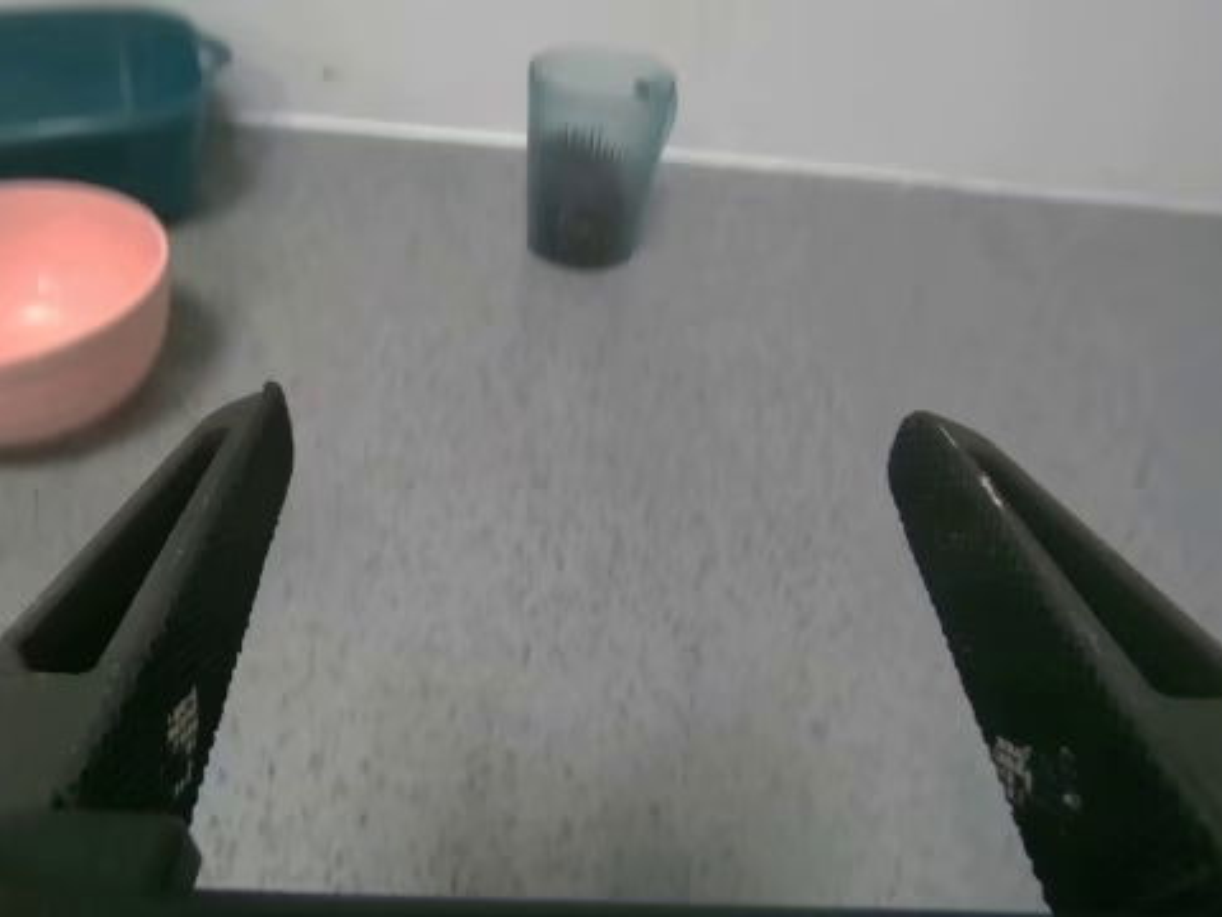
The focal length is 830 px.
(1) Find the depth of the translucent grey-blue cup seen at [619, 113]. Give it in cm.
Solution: 44.4
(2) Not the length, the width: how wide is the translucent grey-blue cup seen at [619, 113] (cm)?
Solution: 7.4
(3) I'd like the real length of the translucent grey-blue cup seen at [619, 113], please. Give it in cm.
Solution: 14.4
